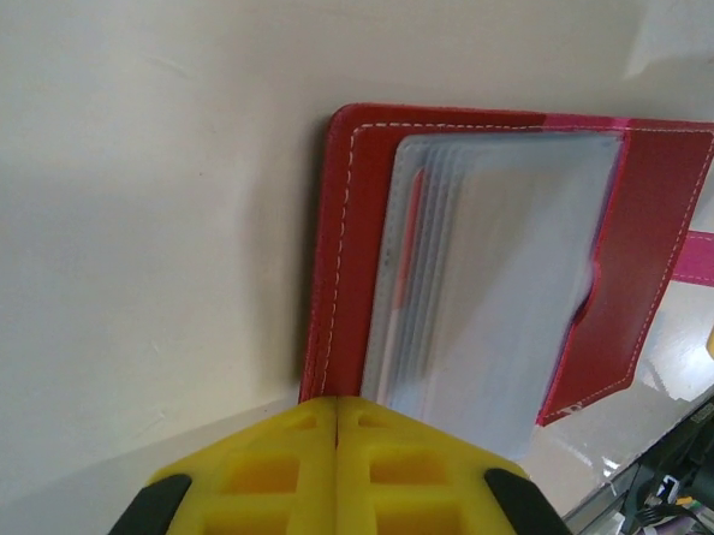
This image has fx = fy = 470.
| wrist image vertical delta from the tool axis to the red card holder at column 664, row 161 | Up by 3.4cm |
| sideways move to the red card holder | Right by 9.7cm |
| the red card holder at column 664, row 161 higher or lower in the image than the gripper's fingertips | Higher |
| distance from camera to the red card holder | 13.8cm |
